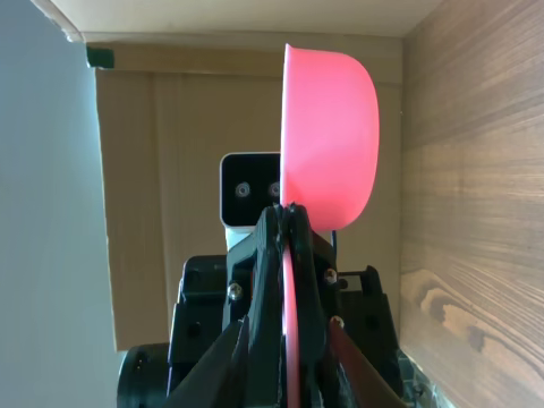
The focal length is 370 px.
Need depth of the spot at 94,256 from the camera.
Options: 5.03 m | 2.69 m
2.69 m
From the viewpoint of this shot, is the spot at 432,94 under 1 m away?
Options: No | Yes
Yes
what is distance between the spot at 432,94 and the spot at 87,40
Options: 0.80 m | 1.58 m
0.80 m
What distance separates the spot at 44,269 from the camera?
Options: 2.69 m | 1.67 m | 4.32 m
2.69 m
